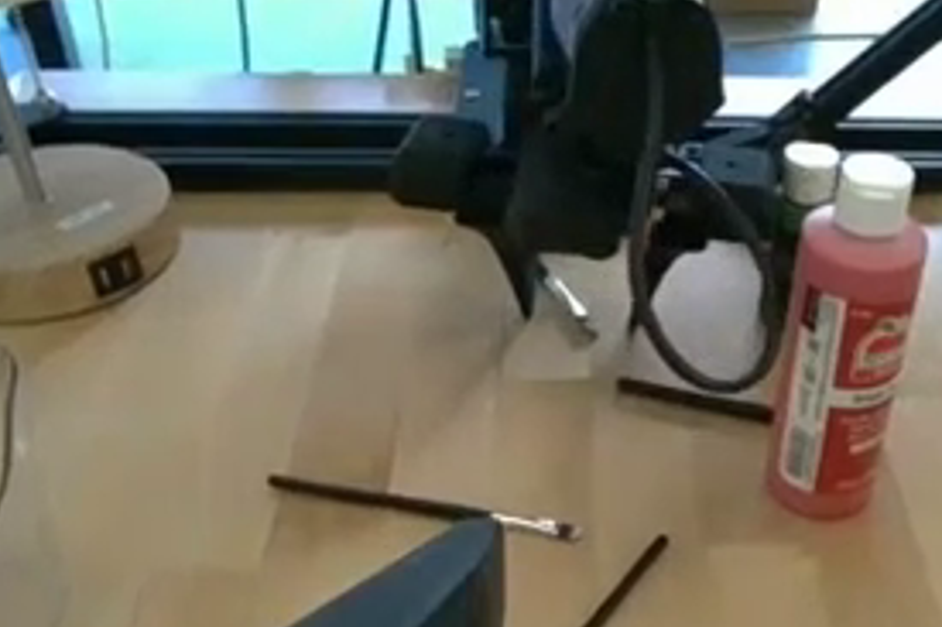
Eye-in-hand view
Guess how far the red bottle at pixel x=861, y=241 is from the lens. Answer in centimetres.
Roughly 42.0 centimetres.

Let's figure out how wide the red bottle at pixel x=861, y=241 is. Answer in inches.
Probably around 1.8 inches.

